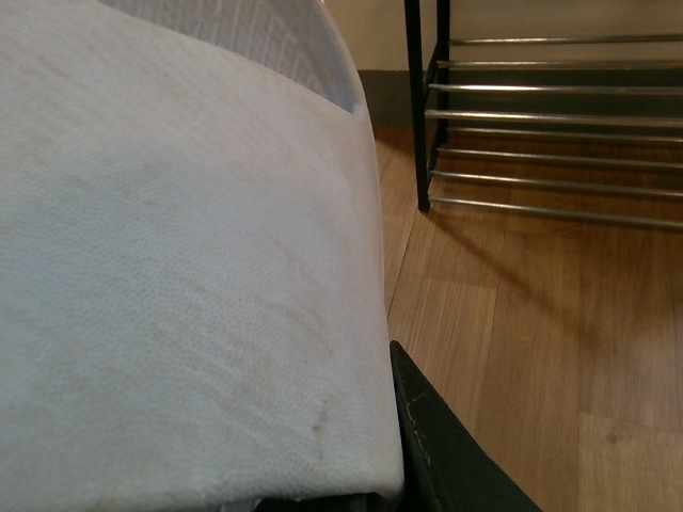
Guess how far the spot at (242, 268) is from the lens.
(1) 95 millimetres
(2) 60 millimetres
2
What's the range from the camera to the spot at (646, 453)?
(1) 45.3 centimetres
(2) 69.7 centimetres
1
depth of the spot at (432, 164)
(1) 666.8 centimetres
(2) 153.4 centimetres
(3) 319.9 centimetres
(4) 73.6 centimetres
4
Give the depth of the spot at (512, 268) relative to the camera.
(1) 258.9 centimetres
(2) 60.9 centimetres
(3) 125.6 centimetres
2
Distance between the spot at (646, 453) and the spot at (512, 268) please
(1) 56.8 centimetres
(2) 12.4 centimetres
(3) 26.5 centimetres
3
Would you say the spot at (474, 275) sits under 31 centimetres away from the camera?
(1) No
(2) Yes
1
